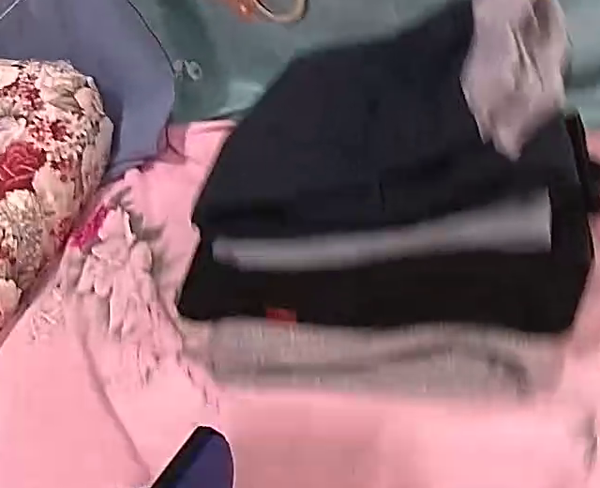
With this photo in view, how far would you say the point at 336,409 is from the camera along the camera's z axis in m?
0.375

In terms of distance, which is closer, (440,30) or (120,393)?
(440,30)

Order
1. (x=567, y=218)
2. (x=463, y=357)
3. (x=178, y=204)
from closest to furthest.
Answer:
(x=567, y=218) < (x=463, y=357) < (x=178, y=204)

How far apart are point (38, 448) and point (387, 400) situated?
304mm

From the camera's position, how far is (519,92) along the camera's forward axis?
25.7 cm

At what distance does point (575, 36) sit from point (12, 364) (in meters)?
0.619

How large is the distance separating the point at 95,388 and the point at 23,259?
203mm

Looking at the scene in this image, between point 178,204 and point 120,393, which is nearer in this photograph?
point 120,393

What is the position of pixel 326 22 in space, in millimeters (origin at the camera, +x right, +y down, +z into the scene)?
(18, -229, 575)

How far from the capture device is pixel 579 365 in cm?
33.1

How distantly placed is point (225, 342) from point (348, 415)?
0.096 meters

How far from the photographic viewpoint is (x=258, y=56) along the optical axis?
2.186 ft

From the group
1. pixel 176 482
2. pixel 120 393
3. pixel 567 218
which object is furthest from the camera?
pixel 120 393

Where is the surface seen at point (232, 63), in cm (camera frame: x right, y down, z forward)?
(-9.4, -22.3, 70.3)

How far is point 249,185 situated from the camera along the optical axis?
1.124 feet

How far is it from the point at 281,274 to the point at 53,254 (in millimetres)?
393

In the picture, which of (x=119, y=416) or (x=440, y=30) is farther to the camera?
(x=119, y=416)

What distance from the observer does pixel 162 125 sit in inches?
24.81

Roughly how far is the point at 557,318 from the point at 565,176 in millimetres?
79

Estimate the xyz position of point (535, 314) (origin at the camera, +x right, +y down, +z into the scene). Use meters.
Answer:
(0.129, 0.039, 0.298)

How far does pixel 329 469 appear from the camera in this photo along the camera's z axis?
1.122 feet

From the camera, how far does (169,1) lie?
66.0 centimetres

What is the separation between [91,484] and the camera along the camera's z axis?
39.3 centimetres
